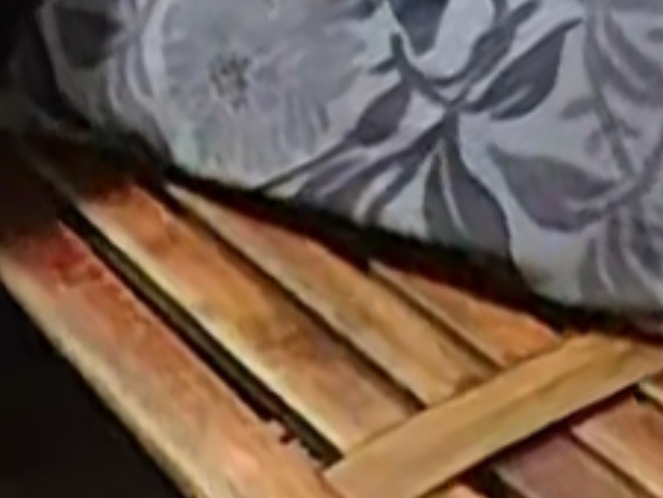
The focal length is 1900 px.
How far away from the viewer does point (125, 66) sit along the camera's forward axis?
109.0cm

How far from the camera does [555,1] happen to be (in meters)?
0.967

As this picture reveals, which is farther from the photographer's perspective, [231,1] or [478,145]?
[231,1]

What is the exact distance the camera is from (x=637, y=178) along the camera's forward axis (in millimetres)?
907

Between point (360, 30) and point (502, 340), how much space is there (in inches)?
8.11

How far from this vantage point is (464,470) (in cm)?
86.5

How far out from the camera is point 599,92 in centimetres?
92.7

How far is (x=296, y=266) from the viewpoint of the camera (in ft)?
3.300

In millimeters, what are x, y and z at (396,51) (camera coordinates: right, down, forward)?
(34, -105, 1009)

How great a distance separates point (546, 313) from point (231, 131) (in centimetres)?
22.9

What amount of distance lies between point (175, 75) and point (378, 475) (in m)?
0.313

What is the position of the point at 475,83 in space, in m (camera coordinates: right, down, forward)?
(0.074, -0.085, 0.972)

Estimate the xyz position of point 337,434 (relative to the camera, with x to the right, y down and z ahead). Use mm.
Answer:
(3, 86, 897)

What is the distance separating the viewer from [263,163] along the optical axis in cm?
102.1

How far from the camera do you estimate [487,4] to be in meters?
0.995

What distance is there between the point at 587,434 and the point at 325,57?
26.8 cm

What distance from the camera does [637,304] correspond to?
90.3 cm

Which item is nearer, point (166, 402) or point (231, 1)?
point (166, 402)

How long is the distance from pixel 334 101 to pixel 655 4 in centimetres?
17.7

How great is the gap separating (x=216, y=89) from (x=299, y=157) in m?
0.081
